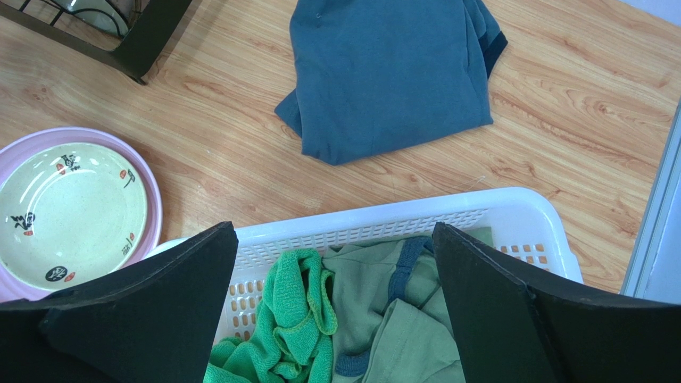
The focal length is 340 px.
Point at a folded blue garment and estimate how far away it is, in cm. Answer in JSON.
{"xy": [391, 72], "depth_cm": 37.4}
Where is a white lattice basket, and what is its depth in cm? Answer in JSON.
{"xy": [399, 215], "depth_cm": 27.8}
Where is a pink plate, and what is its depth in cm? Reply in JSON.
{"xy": [152, 191], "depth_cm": 36.0}
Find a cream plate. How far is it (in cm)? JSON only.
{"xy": [68, 211], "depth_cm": 35.9}
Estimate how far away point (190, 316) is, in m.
0.10
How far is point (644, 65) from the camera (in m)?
0.43
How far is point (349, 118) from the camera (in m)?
0.36
